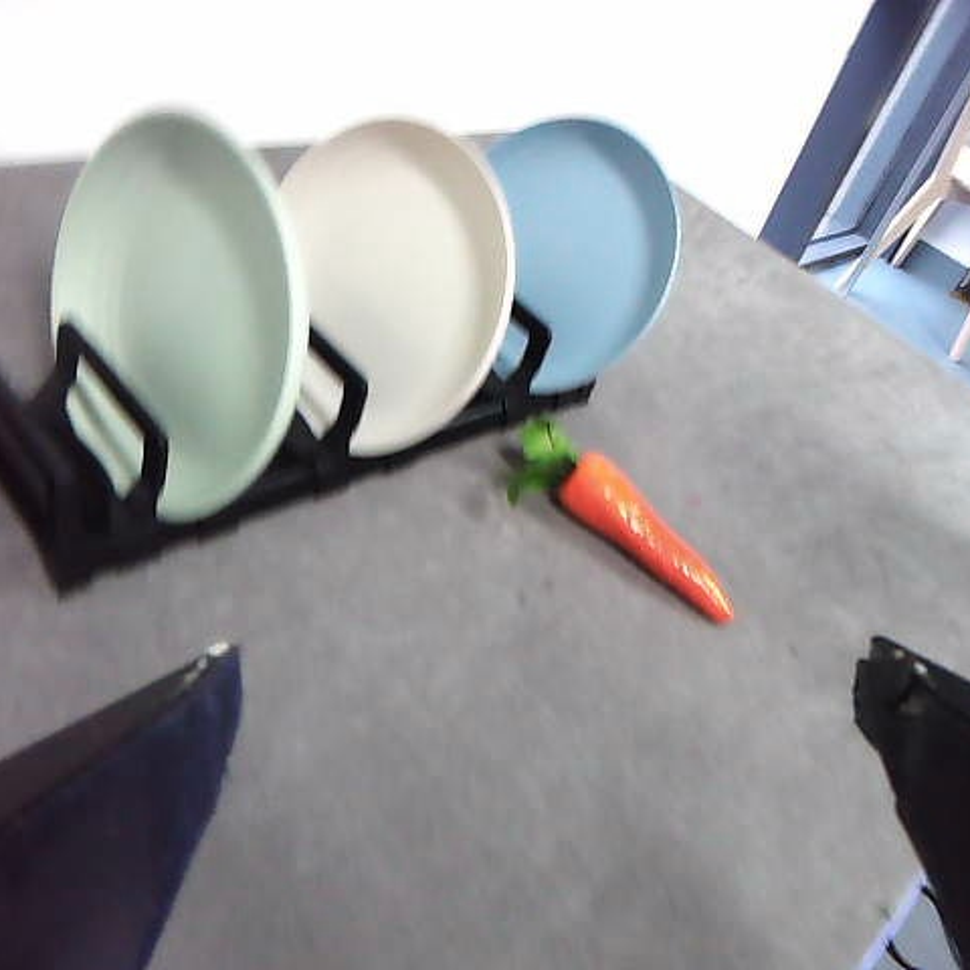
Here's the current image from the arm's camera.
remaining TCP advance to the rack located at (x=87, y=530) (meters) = 0.303
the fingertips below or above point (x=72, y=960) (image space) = above
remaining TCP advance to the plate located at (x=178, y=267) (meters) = 0.385
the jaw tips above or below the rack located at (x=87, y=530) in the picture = below
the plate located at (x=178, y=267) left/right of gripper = left
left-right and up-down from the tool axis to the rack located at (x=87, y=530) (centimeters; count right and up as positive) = [-23.0, -10.8]
